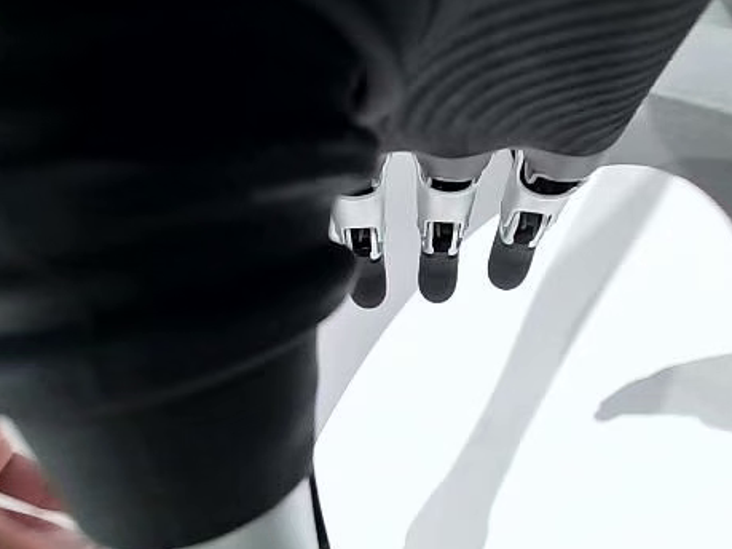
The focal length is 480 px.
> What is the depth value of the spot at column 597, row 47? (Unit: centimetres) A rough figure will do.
The depth is 7 cm.
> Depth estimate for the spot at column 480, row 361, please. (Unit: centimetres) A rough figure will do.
I'd estimate 34 cm.
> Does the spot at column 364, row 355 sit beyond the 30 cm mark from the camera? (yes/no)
Yes.
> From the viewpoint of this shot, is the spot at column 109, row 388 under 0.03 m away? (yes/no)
No.
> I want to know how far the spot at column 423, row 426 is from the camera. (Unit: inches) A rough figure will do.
14 in from the camera.
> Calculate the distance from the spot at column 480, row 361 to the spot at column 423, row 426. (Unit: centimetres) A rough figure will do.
approx 7 cm
